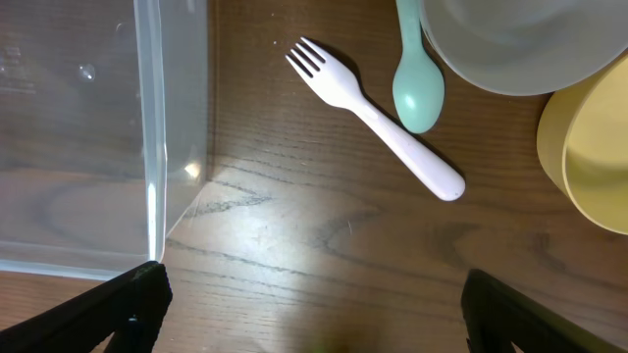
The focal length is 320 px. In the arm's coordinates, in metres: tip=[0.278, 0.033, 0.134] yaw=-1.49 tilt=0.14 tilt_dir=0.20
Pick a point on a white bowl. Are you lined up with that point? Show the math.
White bowl: at (519, 39)
Where the gripper would land: (315, 165)
Gap right in the picture ≈ 0.132 m
Gap up in the picture ≈ 0.088 m
Picture right, in the arm's axes = (cos(yaw), sin(yaw)) = (cos(-1.49), sin(-1.49)) = (0.081, -0.997)
Picture up, in the arm's axes = (-sin(yaw), cos(yaw)) = (0.997, 0.081)
Move = gap right × picture right + gap up × picture up = 0.132 × (0.081, -0.997) + 0.088 × (0.997, 0.081) = (0.098, -0.124) m
New position = tip + move = (0.278, 0.033) + (0.098, -0.124) = (0.376, -0.091) m
Distance to move = √(0.098² + (-0.124)²) = 0.158 m
Lined up (within 0.02 m)? 0.158 ≥ 0.02, so no
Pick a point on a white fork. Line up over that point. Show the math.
White fork: at (378, 124)
Where the gripper would land: (315, 165)
Gap right in the picture ≈ 0.044 m
Gap up in the picture ≈ 0.032 m
Picture right, in the arm's axes = (cos(yaw), sin(yaw)) = (cos(-1.49), sin(-1.49)) = (0.081, -0.997)
Picture up, in the arm's axes = (-sin(yaw), cos(yaw)) = (0.997, 0.081)
Move = gap right × picture right + gap up × picture up = 0.044 × (0.081, -0.997) + 0.032 × (0.997, 0.081) = (0.035, -0.041) m
New position = tip + move = (0.278, 0.033) + (0.035, -0.041) = (0.313, -0.008) m
Distance to move = √(0.035² + (-0.041)²) = 0.054 m
Lined up before moving (within 0.02 m)? 0.054 ≥ 0.02, so no
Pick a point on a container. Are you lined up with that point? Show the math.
Container: at (147, 127)
Where the gripper would land: (315, 165)
Gap right in the picture ≈ -0.124 m
Gap up in the picture ≈ 0.027 m
Picture right, in the arm's axes = (cos(yaw), sin(yaw)) = (cos(-1.49), sin(-1.49)) = (0.081, -0.997)
Picture up, in the arm's axes = (-sin(yaw), cos(yaw)) = (0.997, 0.081)
Move = gap right × picture right + gap up × picture up = -0.124 × (0.081, -0.997) + 0.027 × (0.997, 0.081) = (0.017, 0.126) m
New position = tip + move = (0.278, 0.033) + (0.017, 0.126) = (0.295, 0.159) m
Distance to move = √(0.017² + 0.126²) = 0.127 m
Lined up (within 0.02 m)? 0.127 ≥ 0.02, so no
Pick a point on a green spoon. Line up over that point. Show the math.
Green spoon: at (417, 68)
Where the gripper would land: (315, 165)
Gap right in the picture ≈ 0.066 m
Gap up in the picture ≈ 0.069 m
Picture right, in the arm's axes = (cos(yaw), sin(yaw)) = (cos(-1.49), sin(-1.49)) = (0.081, -0.997)
Picture up, in the arm's axes = (-sin(yaw), cos(yaw)) = (0.997, 0.081)
Move = gap right × picture right + gap up × picture up = 0.066 × (0.081, -0.997) + 0.069 × (0.997, 0.081) = (0.074, -0.060) m
New position = tip + move = (0.278, 0.033) + (0.074, -0.060) = (0.352, -0.027) m
Distance to move = √(0.074² + (-0.060)²) = 0.095 m
Lined up before moving (within 0.02 m)? 0.095 ≥ 0.02, so no
